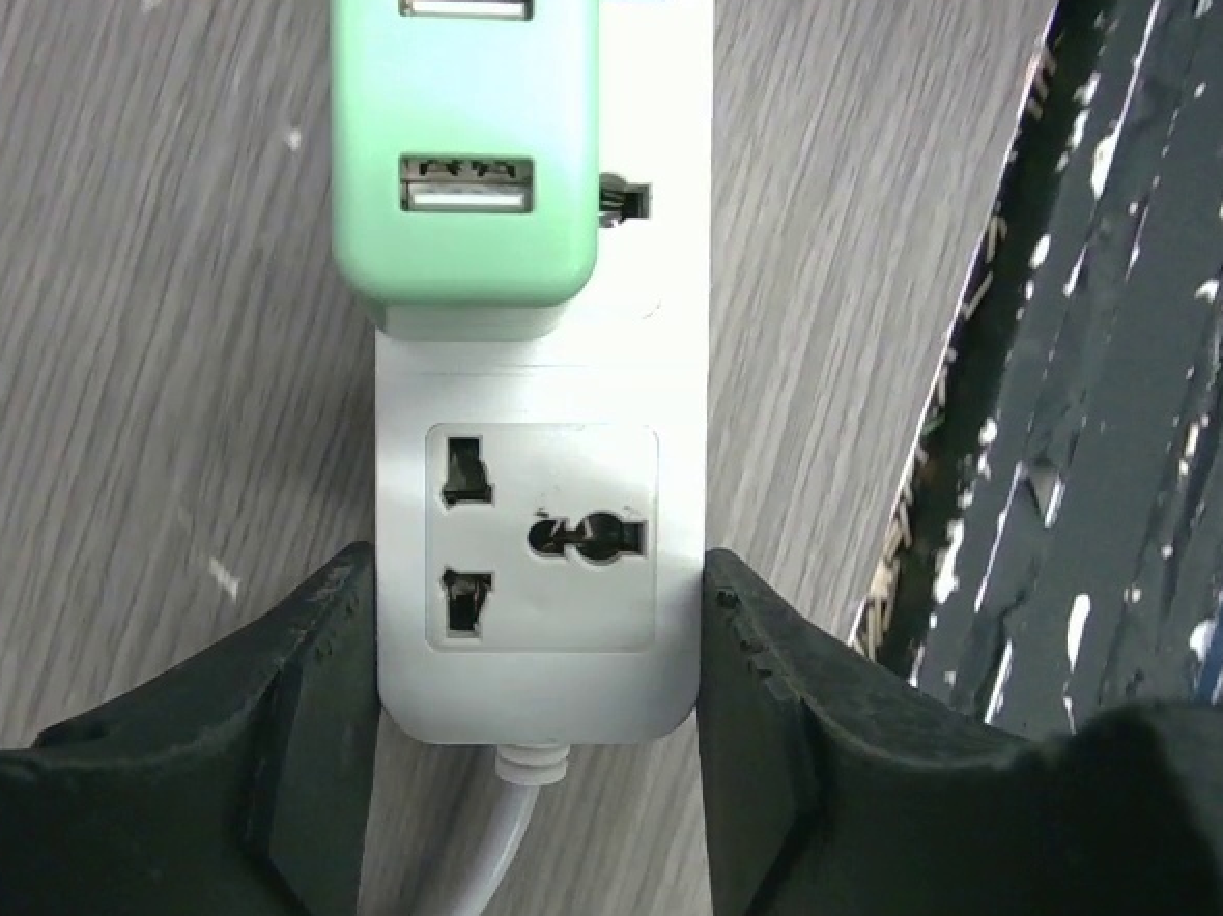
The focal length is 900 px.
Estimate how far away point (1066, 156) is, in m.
0.173
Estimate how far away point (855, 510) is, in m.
0.170
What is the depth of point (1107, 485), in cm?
17.5
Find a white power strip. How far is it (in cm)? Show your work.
Location: (539, 649)
Endpoints: (378, 349), (707, 354)
Apparent size = sqrt((707 - 378)^2 + (354 - 349)^2) = 329 px
Real size: about 4.6 cm
Depth = focal length * real size / apparent size = 900 * 4.6 / 329 = 12.6 cm
